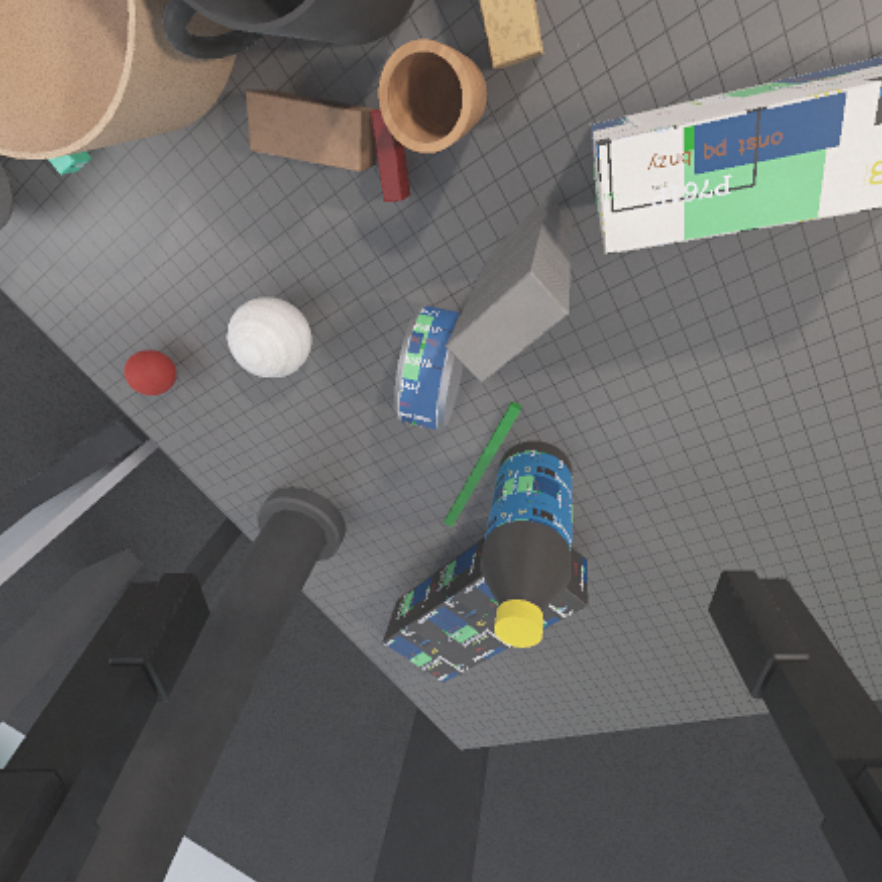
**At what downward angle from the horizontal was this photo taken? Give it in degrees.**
approximately 53 deg

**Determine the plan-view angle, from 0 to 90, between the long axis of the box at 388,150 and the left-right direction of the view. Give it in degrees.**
approximately 84 deg

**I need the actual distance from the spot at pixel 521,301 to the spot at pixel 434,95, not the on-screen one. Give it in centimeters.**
approximately 19.2 cm

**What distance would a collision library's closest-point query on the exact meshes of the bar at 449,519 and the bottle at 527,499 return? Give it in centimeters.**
approximately 0.8 cm

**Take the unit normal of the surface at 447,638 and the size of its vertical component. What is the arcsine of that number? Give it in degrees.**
approximately 90 deg

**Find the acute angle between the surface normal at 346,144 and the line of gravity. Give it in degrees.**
approximately 0 deg

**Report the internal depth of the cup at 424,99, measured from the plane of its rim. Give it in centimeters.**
approximately 7.2 cm

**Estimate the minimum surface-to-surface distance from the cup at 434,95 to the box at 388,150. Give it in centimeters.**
approximately 1.3 cm

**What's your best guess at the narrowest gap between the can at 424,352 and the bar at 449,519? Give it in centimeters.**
approximately 4.5 cm

